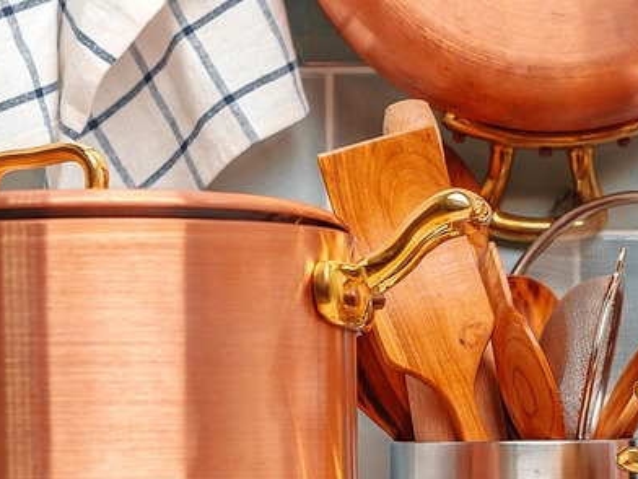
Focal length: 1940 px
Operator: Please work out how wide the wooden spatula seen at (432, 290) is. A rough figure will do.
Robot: About 54 millimeters.
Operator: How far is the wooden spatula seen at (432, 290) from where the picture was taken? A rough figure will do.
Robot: About 923 millimeters.
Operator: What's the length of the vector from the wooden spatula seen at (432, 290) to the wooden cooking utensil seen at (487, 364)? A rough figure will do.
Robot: Roughly 52 millimeters in a straight line.
